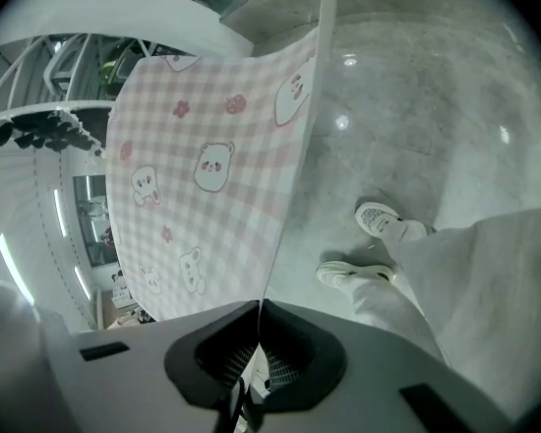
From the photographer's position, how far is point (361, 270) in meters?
0.503

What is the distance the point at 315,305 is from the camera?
62.3 cm

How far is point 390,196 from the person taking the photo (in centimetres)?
43.4

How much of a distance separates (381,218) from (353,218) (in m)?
0.104

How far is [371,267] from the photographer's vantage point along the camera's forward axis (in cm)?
48.5

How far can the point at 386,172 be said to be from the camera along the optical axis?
430mm

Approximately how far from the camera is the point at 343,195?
0.523 metres

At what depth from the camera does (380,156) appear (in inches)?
16.98

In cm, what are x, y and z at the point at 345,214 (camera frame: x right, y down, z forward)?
(28.0, -1.2, 52.7)

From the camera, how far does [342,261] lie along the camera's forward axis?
54.7cm

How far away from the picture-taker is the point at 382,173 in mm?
438

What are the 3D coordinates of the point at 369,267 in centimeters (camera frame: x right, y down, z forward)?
(37.6, 18.4, 49.0)

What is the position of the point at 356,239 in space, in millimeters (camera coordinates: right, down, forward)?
(322, 82, 513)
